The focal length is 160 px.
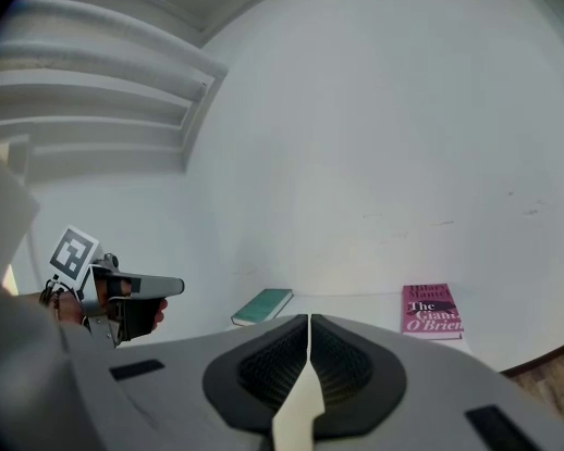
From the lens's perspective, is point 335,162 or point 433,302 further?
point 335,162

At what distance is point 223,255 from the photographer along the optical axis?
97.7 centimetres

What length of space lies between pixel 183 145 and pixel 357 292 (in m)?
1.38

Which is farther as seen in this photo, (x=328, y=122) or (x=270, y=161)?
(x=270, y=161)

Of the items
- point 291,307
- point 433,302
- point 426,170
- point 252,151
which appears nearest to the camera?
point 433,302

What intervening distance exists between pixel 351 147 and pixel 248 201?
51.3 centimetres

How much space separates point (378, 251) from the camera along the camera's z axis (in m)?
0.53

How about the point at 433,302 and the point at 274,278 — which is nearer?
the point at 433,302

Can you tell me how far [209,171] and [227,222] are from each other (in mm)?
318

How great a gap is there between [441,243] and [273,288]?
762mm

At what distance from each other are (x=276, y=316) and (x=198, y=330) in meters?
0.68

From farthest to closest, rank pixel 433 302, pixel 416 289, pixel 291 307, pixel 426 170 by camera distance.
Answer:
1. pixel 291 307
2. pixel 416 289
3. pixel 426 170
4. pixel 433 302

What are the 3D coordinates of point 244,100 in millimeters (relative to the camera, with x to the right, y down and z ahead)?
(-204, -619, 716)

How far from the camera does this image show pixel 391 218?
488 mm

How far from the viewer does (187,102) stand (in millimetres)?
928

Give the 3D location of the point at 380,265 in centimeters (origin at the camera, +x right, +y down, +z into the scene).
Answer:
(36.1, 15.0, 53.1)

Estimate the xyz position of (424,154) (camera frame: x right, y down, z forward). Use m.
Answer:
(0.451, -0.239, 0.394)

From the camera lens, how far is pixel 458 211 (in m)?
0.36

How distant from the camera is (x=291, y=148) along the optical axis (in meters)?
0.64

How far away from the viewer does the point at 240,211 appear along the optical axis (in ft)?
2.75

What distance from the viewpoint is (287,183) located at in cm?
67.1

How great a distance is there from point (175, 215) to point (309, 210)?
2.817ft

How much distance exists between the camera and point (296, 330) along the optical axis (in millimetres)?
85
